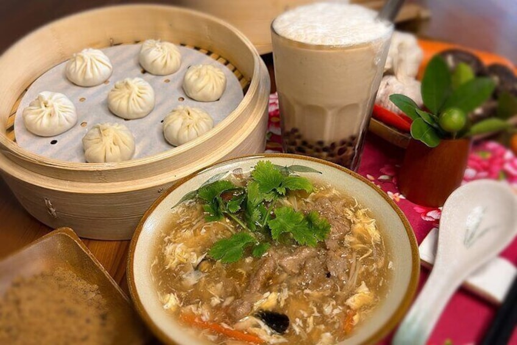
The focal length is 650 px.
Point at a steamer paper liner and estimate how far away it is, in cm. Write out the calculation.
Location: (102, 113)
Endpoints: (14, 124), (238, 82)
Apparent size = √((238 - 14)² + (124 - 82)²) = 228 px
Physical size ≈ 19.3 cm
Depth = focal length · physical size / apparent size = 650 · 19.3 / 228 = 55.0 cm
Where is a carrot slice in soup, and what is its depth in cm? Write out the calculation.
Location: (219, 329)
Endpoints: (179, 317), (263, 342)
Apparent size = √((263 - 179)² + (342 - 317)²) = 88 px
Physical size ≈ 4.8 cm
Depth = focal length · physical size / apparent size = 650 · 4.8 / 88 = 35.5 cm
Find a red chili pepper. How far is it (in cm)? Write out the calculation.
Location: (392, 118)
Endpoints: (373, 110), (410, 126)
Apparent size = √((410 - 373)² + (126 - 110)²) = 40 px
Physical size ≈ 2.9 cm
Depth = focal length · physical size / apparent size = 650 · 2.9 / 40 = 47.1 cm
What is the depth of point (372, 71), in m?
0.419
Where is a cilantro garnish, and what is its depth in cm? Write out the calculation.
Location: (260, 212)
Endpoints: (205, 213), (325, 219)
Apparent size = √((325 - 205)² + (219 - 213)²) = 120 px
Physical size ≈ 7.3 cm
Depth = focal length · physical size / apparent size = 650 · 7.3 / 120 = 39.5 cm
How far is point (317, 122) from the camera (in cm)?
45.9
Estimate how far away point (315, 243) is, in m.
0.381
